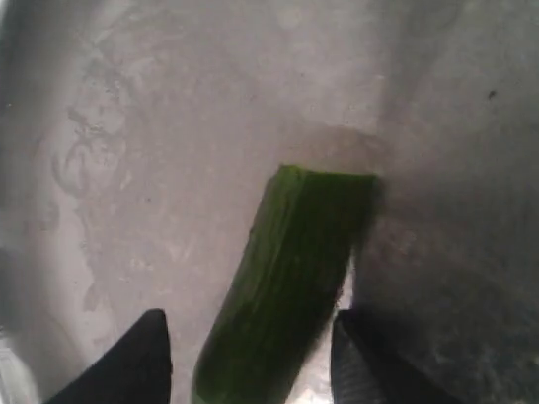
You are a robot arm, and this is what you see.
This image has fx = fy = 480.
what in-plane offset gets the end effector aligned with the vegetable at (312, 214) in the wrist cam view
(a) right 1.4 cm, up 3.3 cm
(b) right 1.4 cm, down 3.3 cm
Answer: a
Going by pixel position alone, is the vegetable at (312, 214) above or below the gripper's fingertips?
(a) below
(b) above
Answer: b
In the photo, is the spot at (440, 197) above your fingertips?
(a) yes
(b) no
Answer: a
